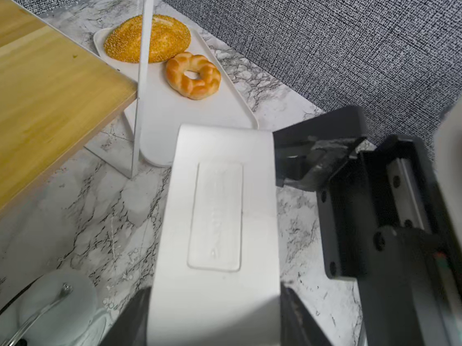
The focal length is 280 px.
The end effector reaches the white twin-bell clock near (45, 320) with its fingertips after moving 10.8 cm left, 8.9 cm down and 4.9 cm forward.
